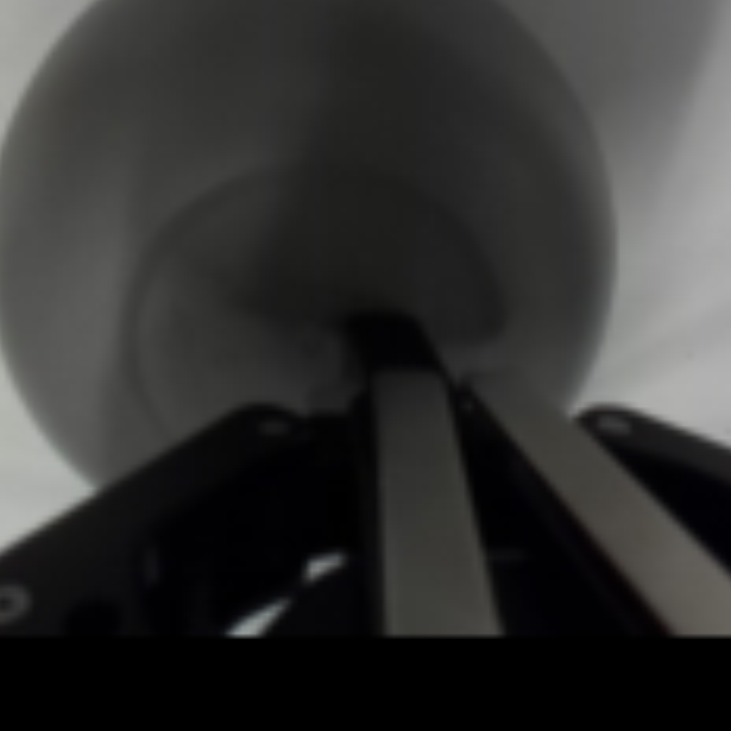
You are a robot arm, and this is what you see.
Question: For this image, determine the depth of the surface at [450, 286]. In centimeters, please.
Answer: 15.0 cm

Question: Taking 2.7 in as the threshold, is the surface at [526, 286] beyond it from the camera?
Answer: yes

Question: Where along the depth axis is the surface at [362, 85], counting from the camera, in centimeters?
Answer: 14.3 cm

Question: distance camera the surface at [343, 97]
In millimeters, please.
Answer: 141 mm

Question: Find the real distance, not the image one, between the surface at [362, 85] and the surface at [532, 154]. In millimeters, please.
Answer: 39 mm

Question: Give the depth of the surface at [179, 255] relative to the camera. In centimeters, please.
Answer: 14.0 cm

